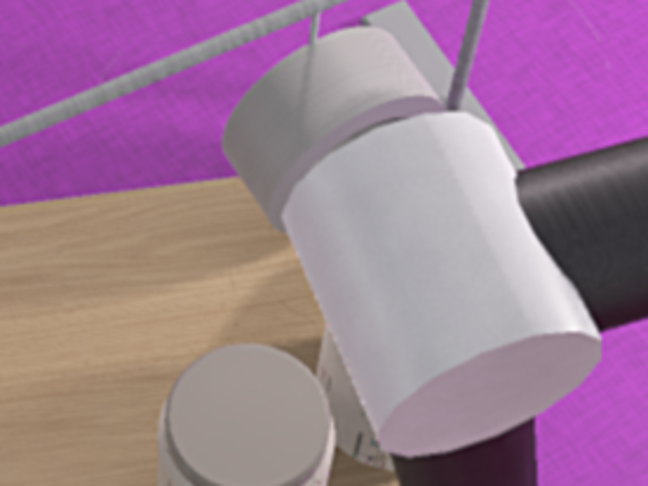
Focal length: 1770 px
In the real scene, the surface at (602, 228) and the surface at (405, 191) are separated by 5.3 centimetres, point to point.
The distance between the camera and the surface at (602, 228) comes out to 45.9 centimetres.
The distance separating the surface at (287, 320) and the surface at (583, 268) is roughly 52.0 centimetres.
